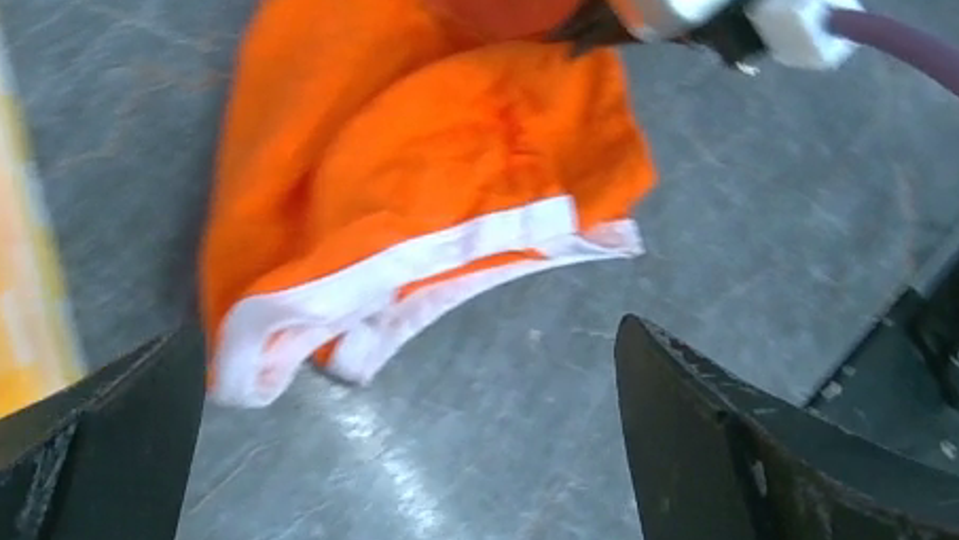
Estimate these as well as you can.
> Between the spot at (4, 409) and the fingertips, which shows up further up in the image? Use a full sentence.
In the image, the fingertips appear further up.
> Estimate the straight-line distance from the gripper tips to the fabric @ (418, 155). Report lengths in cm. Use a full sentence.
The fabric @ (418, 155) sits 20.5 cm from the gripper's fingertips.
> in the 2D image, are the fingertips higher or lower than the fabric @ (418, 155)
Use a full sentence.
In the 2D image, the fingertips appear lower than the fabric @ (418, 155).
